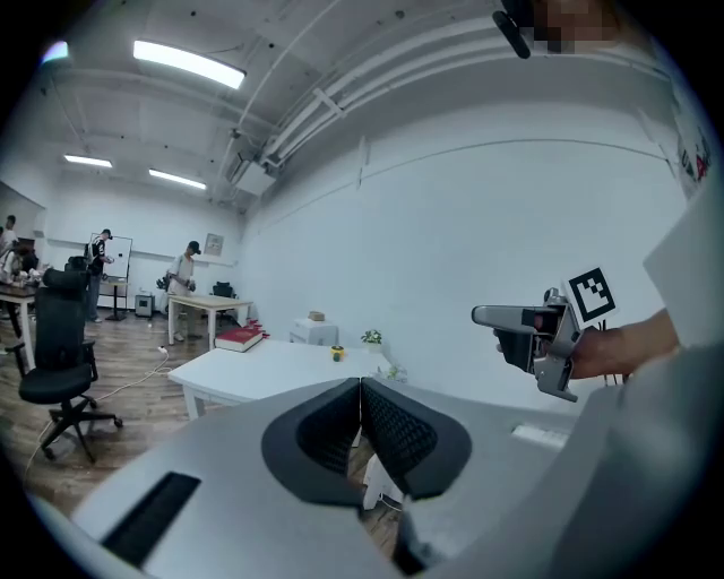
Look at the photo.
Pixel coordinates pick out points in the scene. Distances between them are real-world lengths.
Question: What's the spatial distance between the spot at pixel (292, 268) and the spot at pixel (379, 363)? Answer in a sentence.
Answer: It comes to 166.0cm.

Question: distance from the spot at pixel (247, 352) to the spot at pixel (430, 217)? Tell me briefly.
Answer: Roughly 133.2cm in a straight line.

Question: depth from camera for the spot at pixel (247, 352)
Tell me briefly.
Answer: 76.7cm.

Question: how far between the spot at pixel (402, 366) and the spot at pixel (290, 191)
Tell me briefly.
Answer: About 296.4cm, straight-line.

